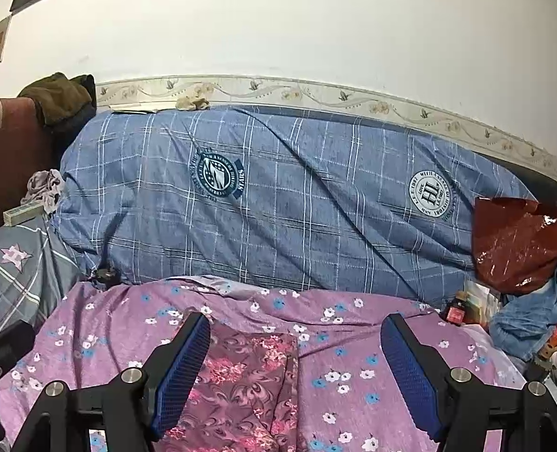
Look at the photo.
Looking at this photo, what's the depth of the spot at (x=236, y=74)?
863 millimetres
does the spot at (x=150, y=27) sit closer to the lens than the spot at (x=384, y=209) does
(yes/no)
no
Taking depth into account, what's the distance between the spot at (x=309, y=359) and the spot at (x=236, y=74)?
856 millimetres
From this vantage point, how far off is the spot at (x=336, y=242)?
661 millimetres
